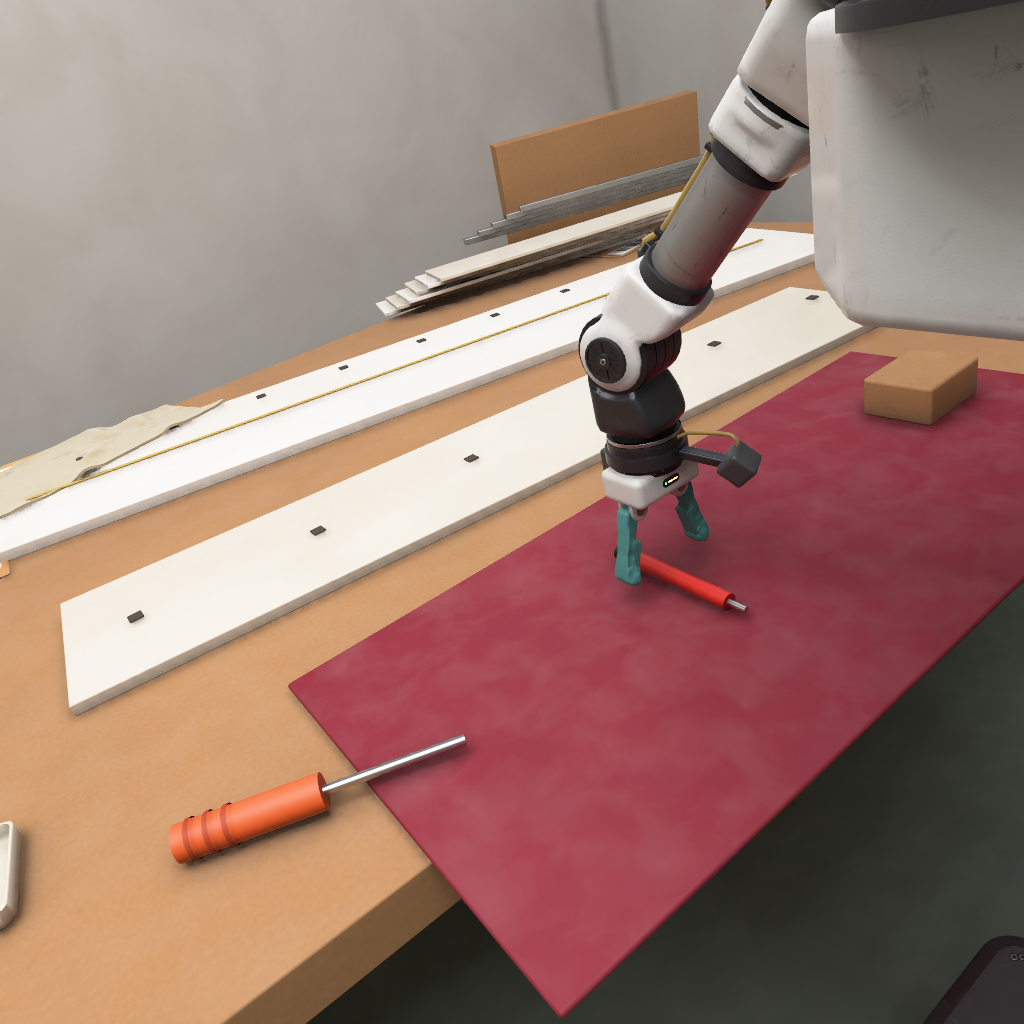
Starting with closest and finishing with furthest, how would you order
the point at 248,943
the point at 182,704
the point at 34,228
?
the point at 248,943, the point at 182,704, the point at 34,228

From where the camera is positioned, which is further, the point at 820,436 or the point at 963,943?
the point at 963,943

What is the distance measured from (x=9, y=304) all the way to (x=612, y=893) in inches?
85.75

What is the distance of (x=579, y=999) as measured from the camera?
42.8 centimetres

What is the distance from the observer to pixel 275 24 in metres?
2.199

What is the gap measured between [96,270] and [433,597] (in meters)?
1.808

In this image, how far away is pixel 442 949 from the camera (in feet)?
4.128

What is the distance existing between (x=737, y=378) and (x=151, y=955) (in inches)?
36.07

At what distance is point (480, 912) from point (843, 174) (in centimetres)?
44.4

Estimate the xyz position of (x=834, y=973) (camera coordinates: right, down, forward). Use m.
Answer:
(0.445, 0.636, 1.098)

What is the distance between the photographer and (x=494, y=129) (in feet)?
8.762

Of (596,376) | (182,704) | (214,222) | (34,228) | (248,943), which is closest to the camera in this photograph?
(248,943)

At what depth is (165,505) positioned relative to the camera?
1190mm

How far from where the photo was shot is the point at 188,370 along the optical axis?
2.316m

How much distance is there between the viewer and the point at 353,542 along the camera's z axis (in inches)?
36.35

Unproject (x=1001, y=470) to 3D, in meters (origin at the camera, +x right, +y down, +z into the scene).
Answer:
(0.472, -0.040, 0.768)

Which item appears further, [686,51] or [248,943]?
[686,51]

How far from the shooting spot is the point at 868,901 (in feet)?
3.850

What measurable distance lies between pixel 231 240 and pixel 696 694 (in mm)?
2138

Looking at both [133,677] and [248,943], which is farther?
[133,677]

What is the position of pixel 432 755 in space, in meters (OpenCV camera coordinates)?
(-0.059, 0.181, 0.593)

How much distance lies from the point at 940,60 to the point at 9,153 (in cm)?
233.0

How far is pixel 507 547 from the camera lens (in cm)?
86.4
